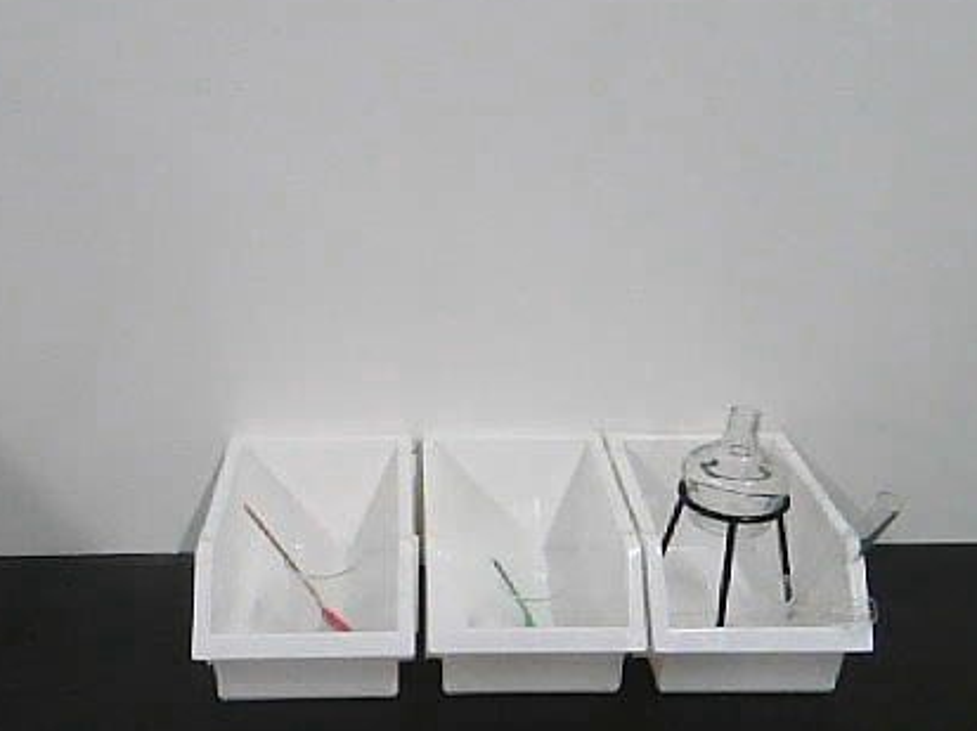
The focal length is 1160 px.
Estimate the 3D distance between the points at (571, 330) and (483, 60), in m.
0.224
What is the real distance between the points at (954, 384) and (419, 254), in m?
0.474
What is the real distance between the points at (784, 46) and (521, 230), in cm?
23.9
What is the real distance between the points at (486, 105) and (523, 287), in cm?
14.7
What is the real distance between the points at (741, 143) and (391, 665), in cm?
48.1
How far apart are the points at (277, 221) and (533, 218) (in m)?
0.202
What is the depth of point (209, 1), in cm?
85.1
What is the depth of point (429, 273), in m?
0.939
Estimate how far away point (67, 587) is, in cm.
98.8
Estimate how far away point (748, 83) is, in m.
0.888
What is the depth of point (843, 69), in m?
0.887
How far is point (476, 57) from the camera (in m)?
0.870
